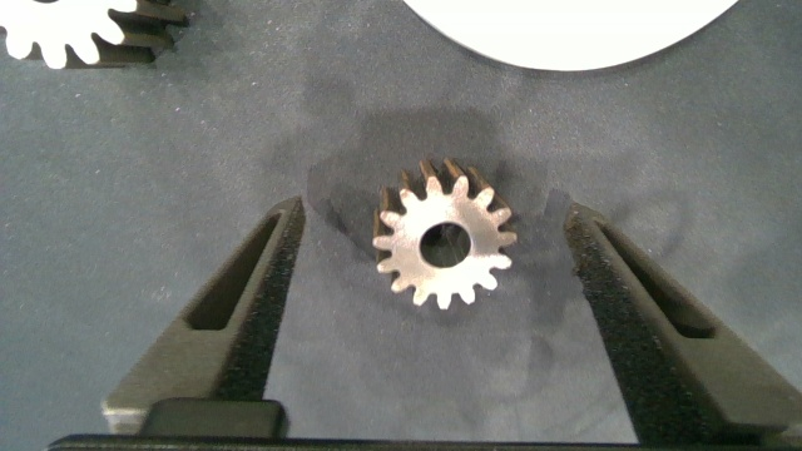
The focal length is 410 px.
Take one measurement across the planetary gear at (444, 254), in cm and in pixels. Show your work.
Physical span ≈ 4.5 cm
Opposite edges: (444, 164), (444, 308)
Apparent span = 308 − 164 = 144 px
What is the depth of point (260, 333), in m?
0.09
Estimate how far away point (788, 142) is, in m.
0.14
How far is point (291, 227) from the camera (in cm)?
11.1
